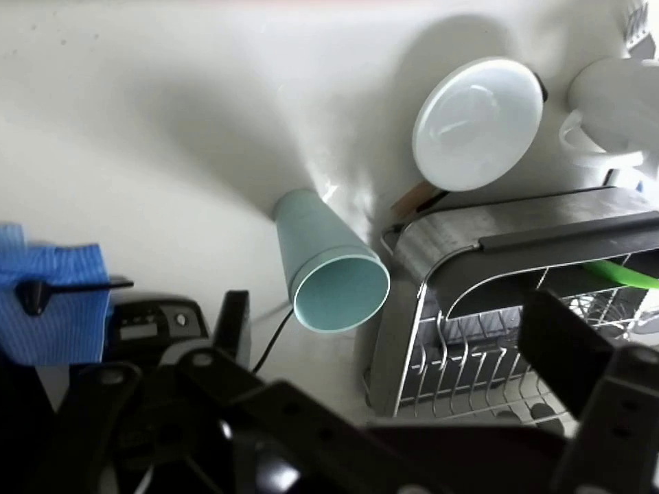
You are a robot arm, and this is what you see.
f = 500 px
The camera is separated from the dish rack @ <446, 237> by 49.9 cm.
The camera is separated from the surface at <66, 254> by 47.0 cm.
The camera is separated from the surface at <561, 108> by 57.1 cm.
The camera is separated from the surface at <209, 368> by 11.1 cm.
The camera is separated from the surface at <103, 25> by 38.0 cm.
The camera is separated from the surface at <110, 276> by 50.8 cm.
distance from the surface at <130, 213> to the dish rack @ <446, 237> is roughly 30.7 cm
